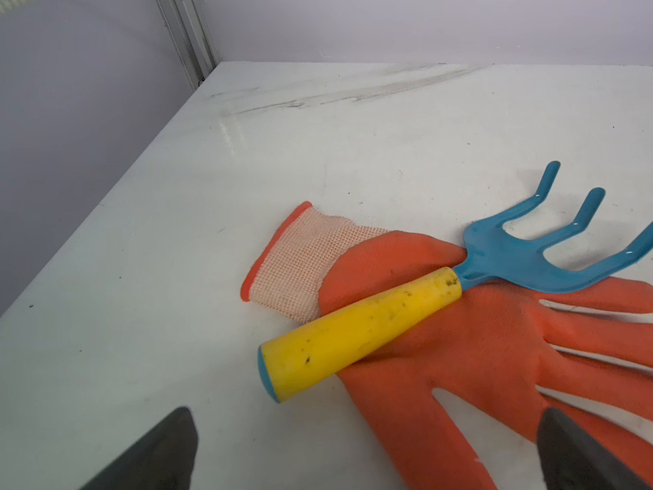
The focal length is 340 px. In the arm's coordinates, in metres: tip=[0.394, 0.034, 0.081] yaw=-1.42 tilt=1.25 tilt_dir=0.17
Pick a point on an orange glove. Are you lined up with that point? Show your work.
Orange glove: at (497, 355)
Spot straight below the gripper: (381, 480)
Offset right in the image ≈ 0.054 m
Offset up in the image ≈ 0.039 m
Image right, in the arm's axes = (cos(yaw), sin(yaw)) = (cos(-1.42), sin(-1.42)) = (0.150, -0.989)
Image up, in the arm's axes = (-sin(yaw), cos(yaw)) = (0.989, 0.150)
Move = offset right × image right + offset up × image up = 0.054 × (0.150, -0.989) + 0.039 × (0.989, 0.150) = (0.047, -0.048) m
New position = tip + move = (0.394, 0.034) + (0.047, -0.048) = (0.441, -0.014) m
Length of the move = √(0.047² + (-0.048)²) = 0.067 m
Lined up (within 0.02 m)? 0.067 ≥ 0.02, so no
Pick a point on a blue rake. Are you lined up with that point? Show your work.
Blue rake: at (420, 299)
Spot straight below the gripper: (381, 480)
Offset right in the image ≈ 0.021 m
Offset up in the image ≈ 0.063 m
Image right, in the arm's axes = (cos(yaw), sin(yaw)) = (cos(-1.42), sin(-1.42)) = (0.150, -0.989)
Image up, in the arm's axes = (-sin(yaw), cos(yaw)) = (0.989, 0.150)
Move = offset right × image right + offset up × image up = 0.021 × (0.150, -0.989) + 0.063 × (0.989, 0.150) = (0.065, -0.011) m
New position = tip + move = (0.394, 0.034) + (0.065, -0.011) = (0.459, 0.023) m
Length of the move = √(0.065² + (-0.011)²) = 0.066 m
Lined up (within 0.02 m)? 0.066 ≥ 0.02, so no
